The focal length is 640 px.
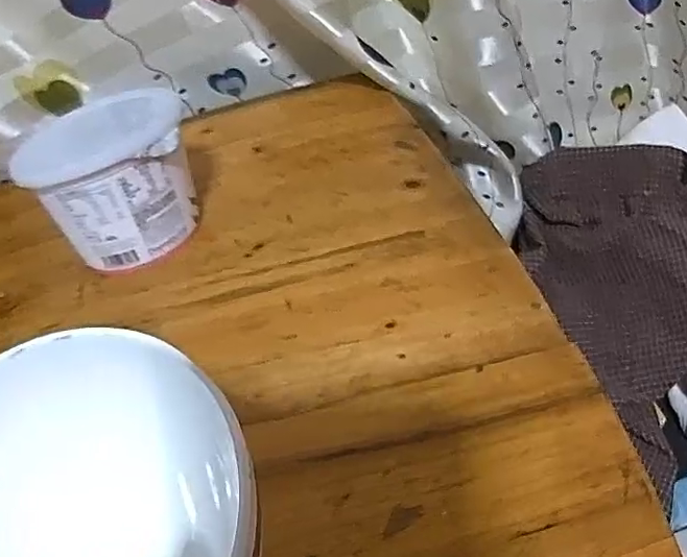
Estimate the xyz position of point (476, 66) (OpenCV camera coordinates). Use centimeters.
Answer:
(14.2, -21.8, 62.3)

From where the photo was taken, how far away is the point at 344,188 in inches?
17.15

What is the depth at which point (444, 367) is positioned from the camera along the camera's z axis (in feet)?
0.981

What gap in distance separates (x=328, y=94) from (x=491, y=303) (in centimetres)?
31.1

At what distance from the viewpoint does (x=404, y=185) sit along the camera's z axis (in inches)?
16.88

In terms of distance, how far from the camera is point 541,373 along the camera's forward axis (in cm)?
28.7

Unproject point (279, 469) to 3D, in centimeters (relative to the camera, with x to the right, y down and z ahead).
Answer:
(-2.7, 8.2, 26.6)

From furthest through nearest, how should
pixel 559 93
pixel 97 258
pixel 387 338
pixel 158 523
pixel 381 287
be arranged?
1. pixel 559 93
2. pixel 97 258
3. pixel 381 287
4. pixel 387 338
5. pixel 158 523

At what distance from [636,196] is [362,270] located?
0.398 m

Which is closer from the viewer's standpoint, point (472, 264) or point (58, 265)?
point (472, 264)

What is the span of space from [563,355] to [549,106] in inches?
20.45

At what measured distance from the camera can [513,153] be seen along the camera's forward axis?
2.236 feet

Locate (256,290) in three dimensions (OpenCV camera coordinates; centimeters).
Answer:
(-5.0, 0.7, 36.5)

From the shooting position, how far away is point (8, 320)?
38.8 cm

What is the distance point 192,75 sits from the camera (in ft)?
2.016

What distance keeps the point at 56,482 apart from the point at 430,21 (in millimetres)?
574

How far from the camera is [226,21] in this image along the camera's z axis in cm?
58.7

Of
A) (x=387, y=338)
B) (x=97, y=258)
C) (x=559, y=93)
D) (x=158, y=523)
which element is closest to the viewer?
(x=158, y=523)

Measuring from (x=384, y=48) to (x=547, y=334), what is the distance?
1.357 ft

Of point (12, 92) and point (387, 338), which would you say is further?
point (12, 92)

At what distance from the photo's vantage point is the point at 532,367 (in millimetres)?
291

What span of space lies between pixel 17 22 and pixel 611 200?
1.994 feet
